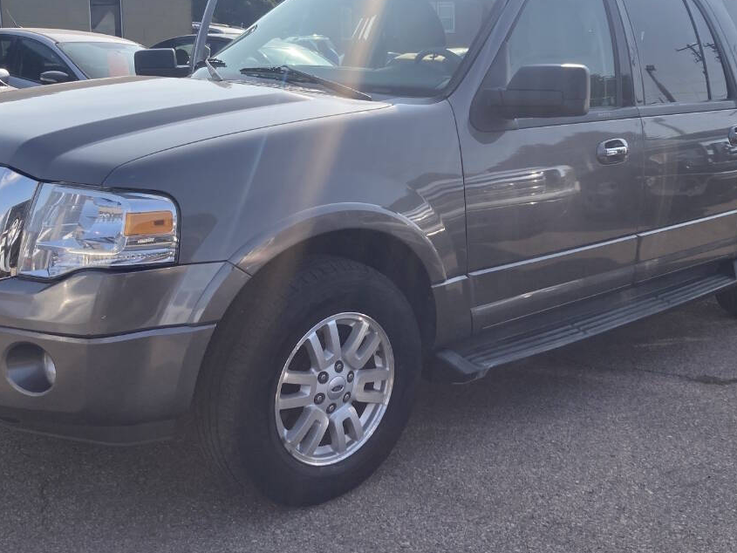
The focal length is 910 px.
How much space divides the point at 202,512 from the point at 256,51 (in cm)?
207

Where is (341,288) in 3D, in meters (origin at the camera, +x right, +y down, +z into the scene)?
(-0.09, 0.04, 3.02)

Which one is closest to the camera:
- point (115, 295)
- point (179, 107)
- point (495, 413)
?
point (115, 295)

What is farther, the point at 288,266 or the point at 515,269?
the point at 515,269

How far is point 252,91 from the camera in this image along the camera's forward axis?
3.48m

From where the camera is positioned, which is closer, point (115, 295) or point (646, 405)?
point (115, 295)

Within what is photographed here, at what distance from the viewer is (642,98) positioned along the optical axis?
412 cm

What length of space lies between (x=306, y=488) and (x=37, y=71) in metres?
7.53

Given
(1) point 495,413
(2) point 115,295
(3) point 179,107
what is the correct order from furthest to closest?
1. (1) point 495,413
2. (3) point 179,107
3. (2) point 115,295

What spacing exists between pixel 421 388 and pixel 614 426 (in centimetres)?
93

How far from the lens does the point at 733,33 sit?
4.79 m

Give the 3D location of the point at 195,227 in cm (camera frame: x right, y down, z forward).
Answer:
(-50, -15, 270)

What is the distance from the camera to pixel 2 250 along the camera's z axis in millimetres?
2707

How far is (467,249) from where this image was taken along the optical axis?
3427mm

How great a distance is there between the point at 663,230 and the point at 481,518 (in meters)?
1.90

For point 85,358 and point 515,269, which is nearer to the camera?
point 85,358

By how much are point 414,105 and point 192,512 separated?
5.34 ft

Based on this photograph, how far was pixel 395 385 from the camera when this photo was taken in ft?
10.9

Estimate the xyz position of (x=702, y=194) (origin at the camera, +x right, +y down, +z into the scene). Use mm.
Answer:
(1689, -412, 4496)

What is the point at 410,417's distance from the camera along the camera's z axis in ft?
12.8

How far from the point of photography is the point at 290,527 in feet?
10.1

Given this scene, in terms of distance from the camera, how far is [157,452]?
3.59 meters

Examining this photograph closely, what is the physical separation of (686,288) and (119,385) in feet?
10.3
